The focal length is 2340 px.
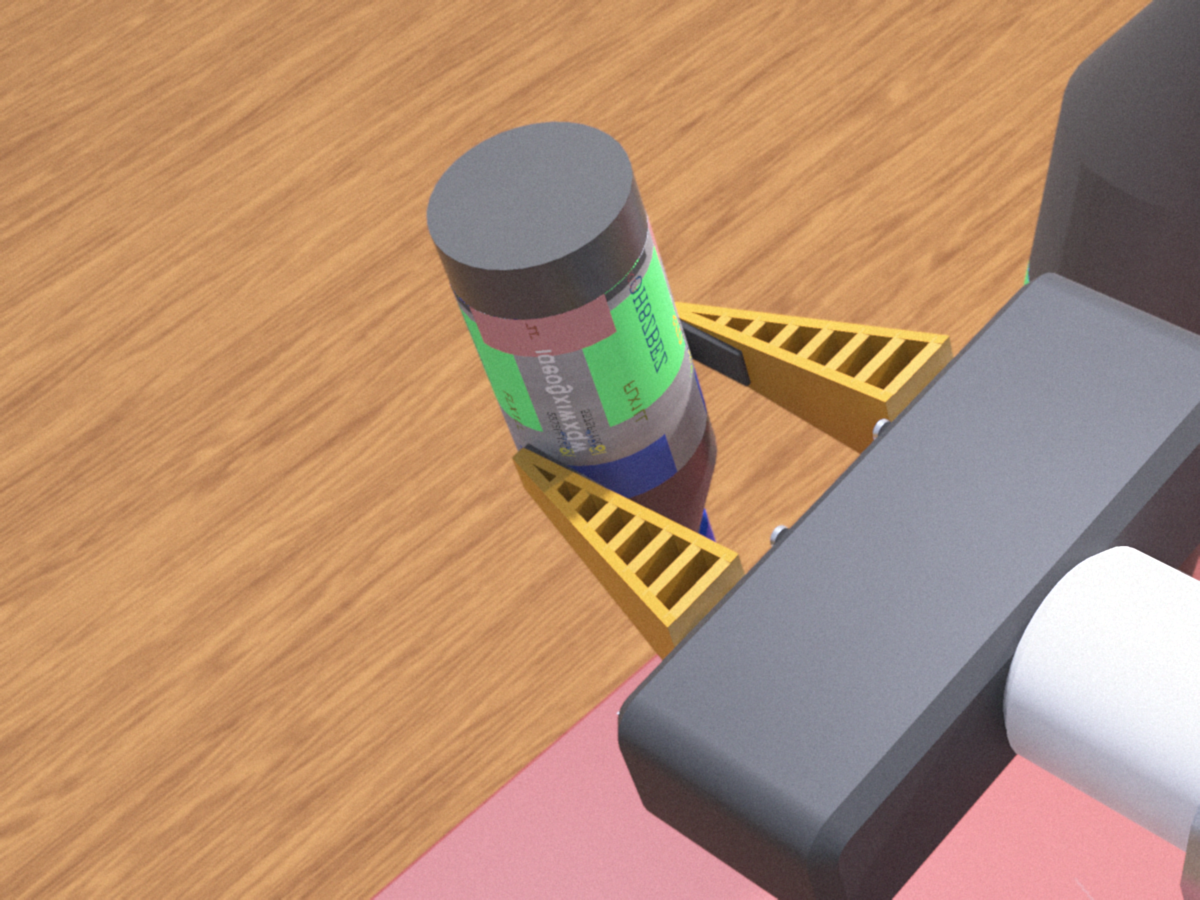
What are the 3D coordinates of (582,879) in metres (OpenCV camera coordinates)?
(-0.006, 0.155, 0.843)

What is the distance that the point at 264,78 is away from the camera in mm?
2218

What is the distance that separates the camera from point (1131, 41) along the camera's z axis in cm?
73.2

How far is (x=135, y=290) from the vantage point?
2.05 metres

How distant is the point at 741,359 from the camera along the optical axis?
0.53m

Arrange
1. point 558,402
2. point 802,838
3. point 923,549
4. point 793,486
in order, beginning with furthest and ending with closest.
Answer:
point 793,486 → point 558,402 → point 923,549 → point 802,838

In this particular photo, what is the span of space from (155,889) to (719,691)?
1298 mm

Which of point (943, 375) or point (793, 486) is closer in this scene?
point (943, 375)

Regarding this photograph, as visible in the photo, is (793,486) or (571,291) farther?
(793,486)

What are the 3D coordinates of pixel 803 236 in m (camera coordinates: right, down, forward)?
(0.182, -0.191, 2.087)

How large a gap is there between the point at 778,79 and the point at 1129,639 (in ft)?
5.98

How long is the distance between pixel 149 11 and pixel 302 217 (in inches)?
12.95

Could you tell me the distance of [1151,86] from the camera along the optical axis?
0.72 metres

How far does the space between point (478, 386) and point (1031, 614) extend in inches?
60.54

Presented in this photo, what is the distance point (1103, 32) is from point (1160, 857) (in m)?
1.54

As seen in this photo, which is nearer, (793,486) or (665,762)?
(665,762)

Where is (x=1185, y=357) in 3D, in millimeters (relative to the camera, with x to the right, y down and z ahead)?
(121, -19, 483)

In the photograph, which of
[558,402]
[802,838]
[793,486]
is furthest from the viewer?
[793,486]

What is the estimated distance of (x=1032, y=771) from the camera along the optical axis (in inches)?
34.31

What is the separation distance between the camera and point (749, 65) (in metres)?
2.23

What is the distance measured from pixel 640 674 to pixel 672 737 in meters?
0.45

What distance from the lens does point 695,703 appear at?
455 millimetres

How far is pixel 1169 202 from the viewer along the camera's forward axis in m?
0.73
